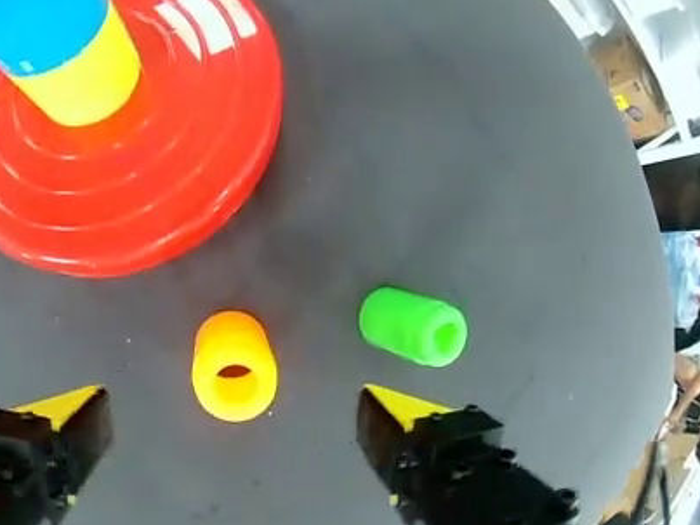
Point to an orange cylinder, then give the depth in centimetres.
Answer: 233,367, 11 centimeters
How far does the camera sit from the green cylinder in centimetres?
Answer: 13
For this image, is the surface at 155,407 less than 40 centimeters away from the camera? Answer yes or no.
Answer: yes
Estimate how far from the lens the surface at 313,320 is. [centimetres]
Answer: 17
